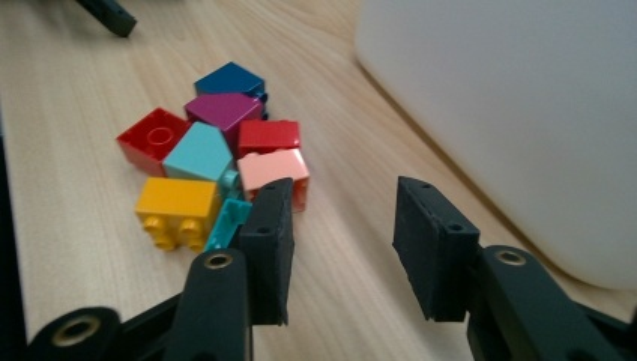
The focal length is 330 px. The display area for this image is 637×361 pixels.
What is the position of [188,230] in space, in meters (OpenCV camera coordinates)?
(-0.056, 0.021, 0.141)

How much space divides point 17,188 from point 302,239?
0.507 feet

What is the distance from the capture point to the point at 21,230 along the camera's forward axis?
15.9 cm

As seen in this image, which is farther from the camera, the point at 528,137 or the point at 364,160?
the point at 364,160

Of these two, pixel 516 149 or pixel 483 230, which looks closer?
pixel 516 149

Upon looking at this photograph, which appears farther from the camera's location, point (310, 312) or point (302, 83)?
point (302, 83)

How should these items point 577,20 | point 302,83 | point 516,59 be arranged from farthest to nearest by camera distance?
point 302,83, point 516,59, point 577,20

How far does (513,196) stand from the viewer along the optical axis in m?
0.172

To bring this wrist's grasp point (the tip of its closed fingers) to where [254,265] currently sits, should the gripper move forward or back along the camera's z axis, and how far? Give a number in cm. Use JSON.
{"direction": "back", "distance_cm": 4.0}

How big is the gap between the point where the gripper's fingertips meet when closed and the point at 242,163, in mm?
68

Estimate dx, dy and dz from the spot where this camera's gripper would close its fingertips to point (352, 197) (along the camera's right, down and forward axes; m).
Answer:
(0.011, 0.001, 0.078)

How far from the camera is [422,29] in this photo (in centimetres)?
18.5

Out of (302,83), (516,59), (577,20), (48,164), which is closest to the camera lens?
(577,20)

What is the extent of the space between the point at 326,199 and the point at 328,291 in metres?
0.053

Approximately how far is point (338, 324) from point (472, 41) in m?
0.150

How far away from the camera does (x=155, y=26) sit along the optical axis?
277mm

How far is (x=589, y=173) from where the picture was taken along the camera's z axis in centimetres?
13.5

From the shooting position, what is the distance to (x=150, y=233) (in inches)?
5.61

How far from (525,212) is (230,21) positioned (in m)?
0.276

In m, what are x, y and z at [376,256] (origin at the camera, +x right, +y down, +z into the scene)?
(0.031, 0.039, 0.170)

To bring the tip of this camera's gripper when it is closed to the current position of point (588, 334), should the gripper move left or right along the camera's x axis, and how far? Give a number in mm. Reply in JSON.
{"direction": "right", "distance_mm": 32}

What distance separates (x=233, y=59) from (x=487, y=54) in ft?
0.606

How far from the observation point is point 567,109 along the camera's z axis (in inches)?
5.23

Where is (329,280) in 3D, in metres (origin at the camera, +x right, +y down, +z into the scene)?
(0.006, 0.049, 0.160)

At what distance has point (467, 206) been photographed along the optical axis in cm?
19.5

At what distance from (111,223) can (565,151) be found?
0.713 feet

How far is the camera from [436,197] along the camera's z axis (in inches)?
3.44
